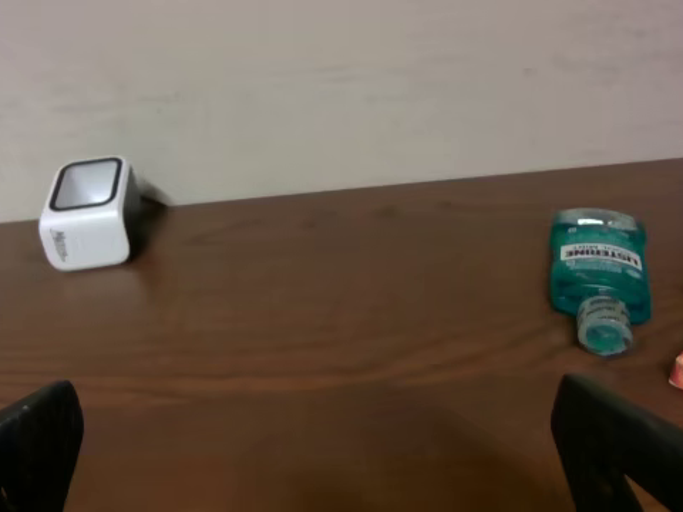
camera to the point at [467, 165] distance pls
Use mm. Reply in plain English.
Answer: From where the picture was taken, the point at [467, 165] is about 606 millimetres away.
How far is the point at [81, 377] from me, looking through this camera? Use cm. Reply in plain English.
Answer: The camera sees the point at [81, 377] at a depth of 34.0 centimetres.
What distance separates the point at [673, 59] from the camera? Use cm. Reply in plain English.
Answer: Looking through the camera, the point at [673, 59] is about 57.4 centimetres away.
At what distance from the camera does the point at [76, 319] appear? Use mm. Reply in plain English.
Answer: The camera is separated from the point at [76, 319] by 403 millimetres.
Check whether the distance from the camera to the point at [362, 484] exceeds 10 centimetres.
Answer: Yes.
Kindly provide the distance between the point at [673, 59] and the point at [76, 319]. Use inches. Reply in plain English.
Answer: The point at [673, 59] and the point at [76, 319] are 28.4 inches apart.
